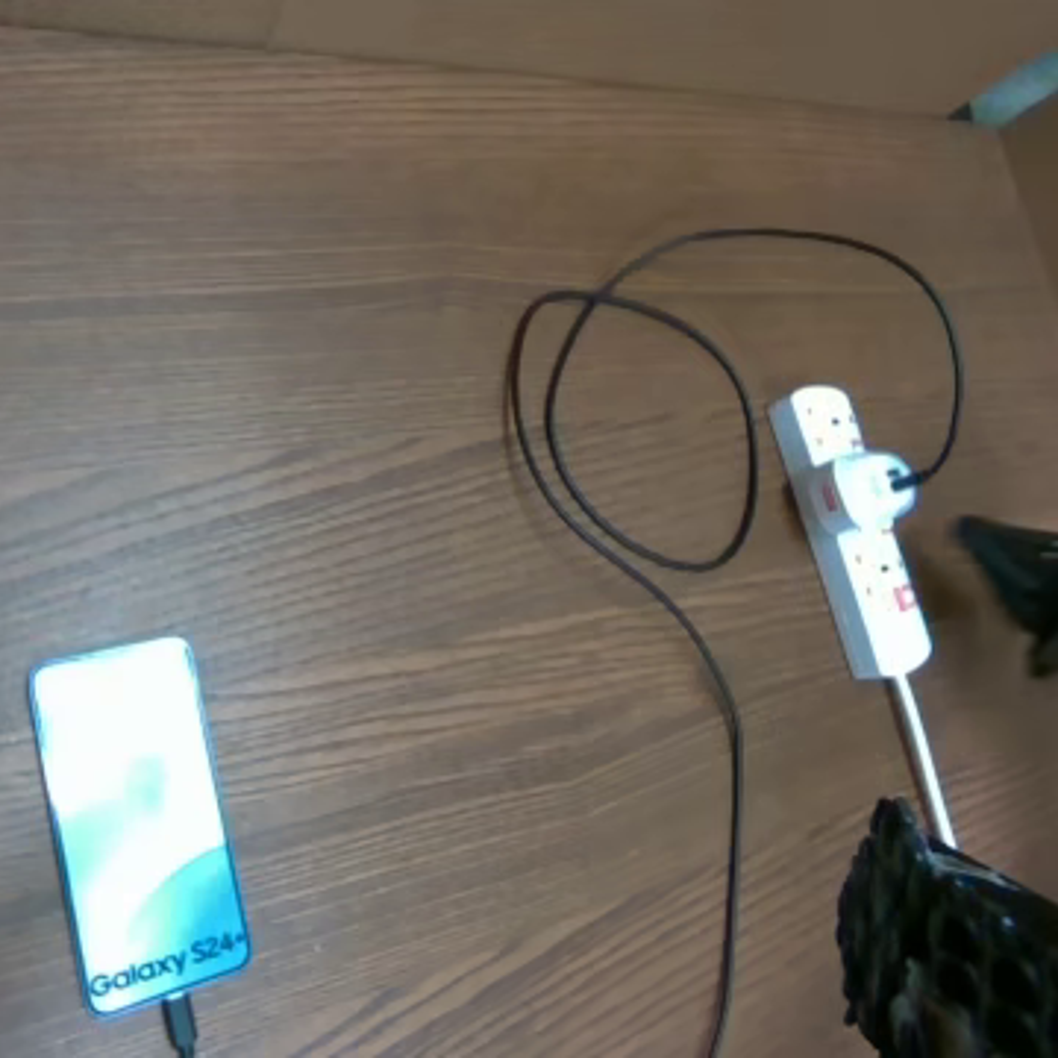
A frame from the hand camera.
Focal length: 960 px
### In this picture, how far from the camera is the phone?
445 millimeters

### In the real world, how wide is the phone?
74 millimeters

### Let me know the length of the phone.
160 millimeters

